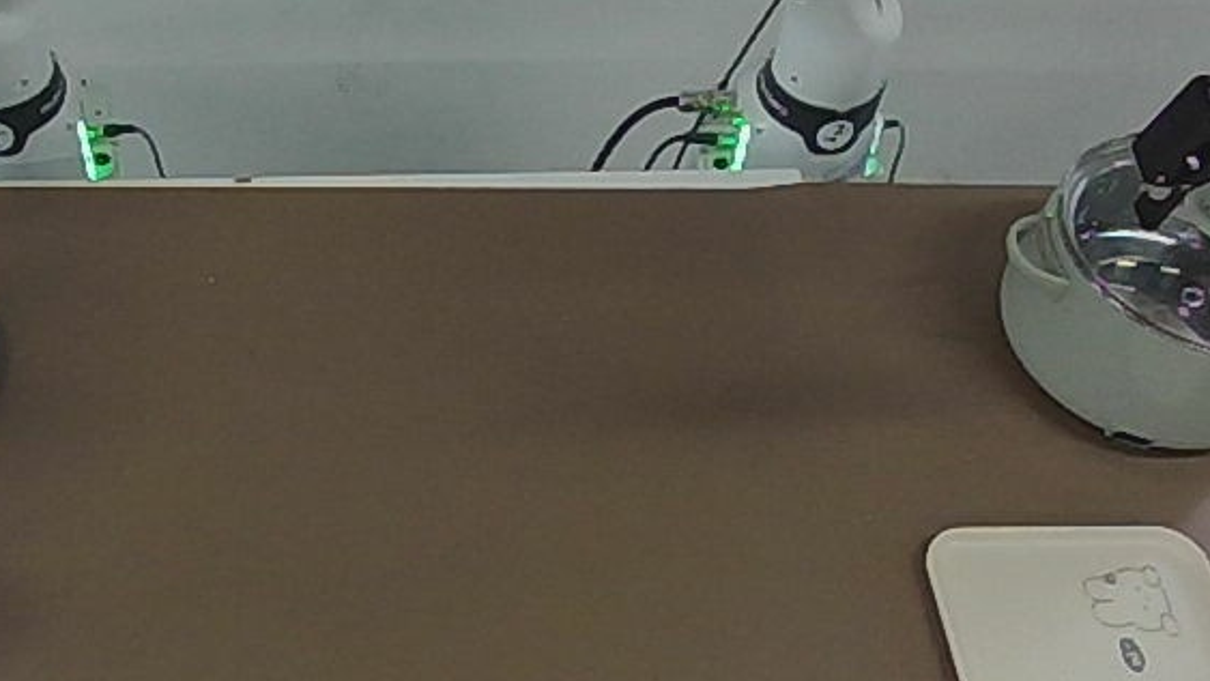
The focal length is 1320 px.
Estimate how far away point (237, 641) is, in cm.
96.9
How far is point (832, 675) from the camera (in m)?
0.97
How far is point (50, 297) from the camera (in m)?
1.17
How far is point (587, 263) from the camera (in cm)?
120.4
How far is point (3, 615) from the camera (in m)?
0.98
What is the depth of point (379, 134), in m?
2.01
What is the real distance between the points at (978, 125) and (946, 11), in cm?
24.9
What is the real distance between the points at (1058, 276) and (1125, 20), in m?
1.10
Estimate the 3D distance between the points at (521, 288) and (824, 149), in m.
0.38
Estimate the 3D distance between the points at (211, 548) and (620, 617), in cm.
31.5
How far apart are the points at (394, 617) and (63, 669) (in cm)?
24.3
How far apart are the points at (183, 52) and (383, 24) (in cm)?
28.5
